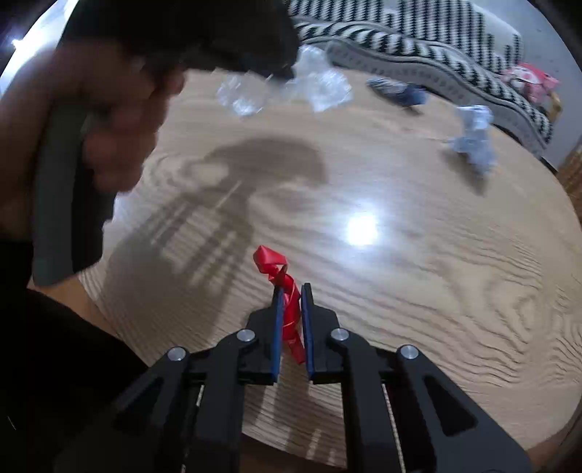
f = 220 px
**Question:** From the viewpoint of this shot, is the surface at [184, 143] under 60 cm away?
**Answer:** Yes

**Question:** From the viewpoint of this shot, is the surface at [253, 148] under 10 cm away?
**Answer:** No

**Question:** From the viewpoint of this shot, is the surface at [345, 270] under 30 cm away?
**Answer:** Yes

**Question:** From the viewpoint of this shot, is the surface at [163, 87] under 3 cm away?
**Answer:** No

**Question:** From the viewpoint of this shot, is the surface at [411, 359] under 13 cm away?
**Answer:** Yes

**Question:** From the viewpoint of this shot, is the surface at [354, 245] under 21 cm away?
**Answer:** Yes

